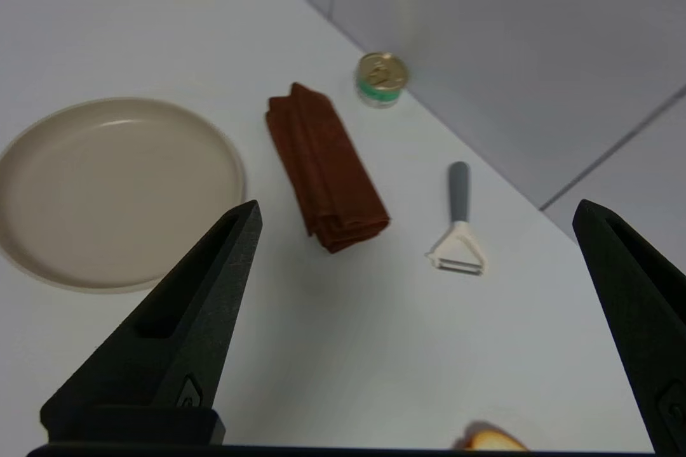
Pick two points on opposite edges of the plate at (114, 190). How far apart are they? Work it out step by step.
Actual size ≈ 21.2 cm
Edges: (24, 268), (191, 111)
Apparent size = √((191 − 24)² + (268 − 111)²) = 229 px
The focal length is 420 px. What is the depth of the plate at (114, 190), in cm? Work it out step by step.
Depth = focal length × actual size / apparent size = 420 × 21.2 / 229 = 38.9 cm
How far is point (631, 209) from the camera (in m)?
0.469
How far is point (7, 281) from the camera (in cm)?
35.2
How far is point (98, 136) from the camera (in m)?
0.422
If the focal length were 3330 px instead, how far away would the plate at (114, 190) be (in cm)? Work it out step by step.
Depth = focal length × actual size / apparent size = 3330 × 21.2 / 229 = 308.3 cm
